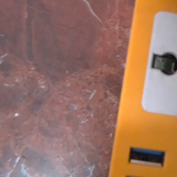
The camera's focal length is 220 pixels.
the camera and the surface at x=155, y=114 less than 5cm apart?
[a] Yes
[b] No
[b]
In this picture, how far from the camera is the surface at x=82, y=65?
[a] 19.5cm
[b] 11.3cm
[b]
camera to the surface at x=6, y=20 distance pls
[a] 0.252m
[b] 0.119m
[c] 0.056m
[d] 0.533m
[b]
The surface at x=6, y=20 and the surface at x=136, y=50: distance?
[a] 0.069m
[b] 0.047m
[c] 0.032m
[a]
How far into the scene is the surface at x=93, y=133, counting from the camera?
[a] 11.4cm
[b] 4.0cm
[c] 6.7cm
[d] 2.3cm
[a]
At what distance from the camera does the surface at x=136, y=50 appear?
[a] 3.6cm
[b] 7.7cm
[b]
